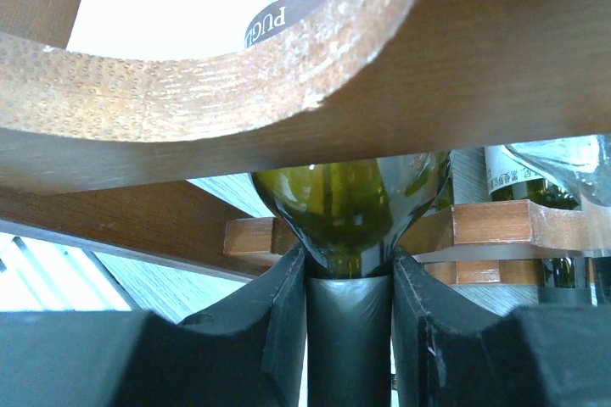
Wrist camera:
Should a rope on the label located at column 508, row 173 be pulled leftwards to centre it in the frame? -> yes
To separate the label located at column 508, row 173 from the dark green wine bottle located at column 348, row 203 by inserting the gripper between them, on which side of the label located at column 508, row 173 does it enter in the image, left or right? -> left
